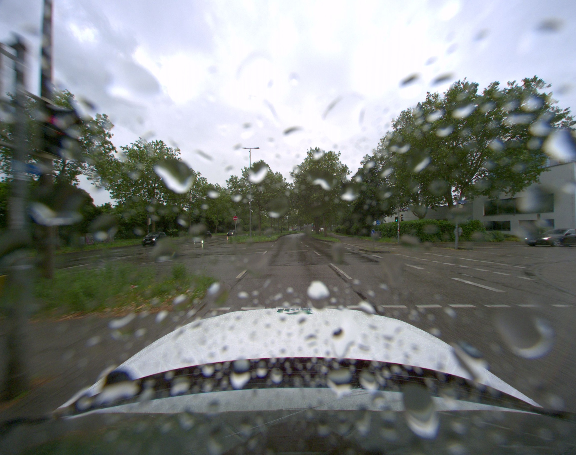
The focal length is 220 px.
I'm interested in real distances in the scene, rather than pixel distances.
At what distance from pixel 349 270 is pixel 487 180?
86.1 feet

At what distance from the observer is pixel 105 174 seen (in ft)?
68.0

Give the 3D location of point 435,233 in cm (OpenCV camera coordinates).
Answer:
(1568, 83, 2355)

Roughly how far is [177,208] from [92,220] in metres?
15.9

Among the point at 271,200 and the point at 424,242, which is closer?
the point at 424,242

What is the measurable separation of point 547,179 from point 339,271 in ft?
129

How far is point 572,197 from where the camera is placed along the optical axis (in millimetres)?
26675

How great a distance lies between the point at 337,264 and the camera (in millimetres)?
9210

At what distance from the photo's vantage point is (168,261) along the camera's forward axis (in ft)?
36.9

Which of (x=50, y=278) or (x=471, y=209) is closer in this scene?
(x=50, y=278)

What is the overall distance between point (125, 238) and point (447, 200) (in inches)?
1786

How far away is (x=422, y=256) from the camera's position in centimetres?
1158

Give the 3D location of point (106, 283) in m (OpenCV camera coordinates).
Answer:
(-4.24, 1.30, 4.92)

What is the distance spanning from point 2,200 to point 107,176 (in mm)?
7051

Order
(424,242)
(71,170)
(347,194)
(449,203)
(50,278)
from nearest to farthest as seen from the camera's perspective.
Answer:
(50,278) < (71,170) < (424,242) < (449,203) < (347,194)

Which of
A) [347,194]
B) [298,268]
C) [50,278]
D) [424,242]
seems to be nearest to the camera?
[50,278]

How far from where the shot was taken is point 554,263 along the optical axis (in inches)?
373

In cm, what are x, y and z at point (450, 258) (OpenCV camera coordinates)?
(809, 161, 1099)

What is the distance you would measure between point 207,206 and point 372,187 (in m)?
31.9

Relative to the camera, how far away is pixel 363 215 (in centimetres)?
3855

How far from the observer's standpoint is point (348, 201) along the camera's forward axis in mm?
33170

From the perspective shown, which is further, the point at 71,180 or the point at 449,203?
the point at 449,203

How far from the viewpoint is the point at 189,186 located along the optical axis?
38.6 meters
